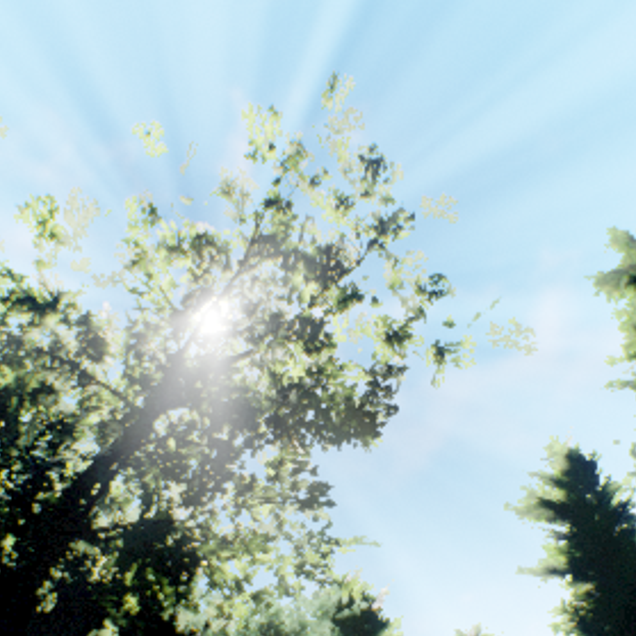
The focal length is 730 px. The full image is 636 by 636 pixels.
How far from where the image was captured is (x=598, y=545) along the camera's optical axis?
38.8 meters

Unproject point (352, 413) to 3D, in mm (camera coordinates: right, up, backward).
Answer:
(457, -1303, -9485)

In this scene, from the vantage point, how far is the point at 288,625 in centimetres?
3789

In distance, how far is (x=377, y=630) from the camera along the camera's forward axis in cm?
3933

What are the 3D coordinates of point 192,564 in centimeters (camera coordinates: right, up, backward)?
(-151, -299, -845)

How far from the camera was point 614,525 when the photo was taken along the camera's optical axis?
40.9 metres

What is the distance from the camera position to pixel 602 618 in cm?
3548

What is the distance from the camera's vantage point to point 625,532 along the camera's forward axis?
130 ft

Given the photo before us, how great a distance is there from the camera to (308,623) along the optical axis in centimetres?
3459

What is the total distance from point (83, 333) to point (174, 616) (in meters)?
28.7

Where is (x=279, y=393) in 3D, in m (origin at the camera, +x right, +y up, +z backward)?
(-0.51, -1.07, -9.82)

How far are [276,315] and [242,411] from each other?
2.22 m

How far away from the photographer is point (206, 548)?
30.6ft

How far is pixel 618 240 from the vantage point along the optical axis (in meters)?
19.0
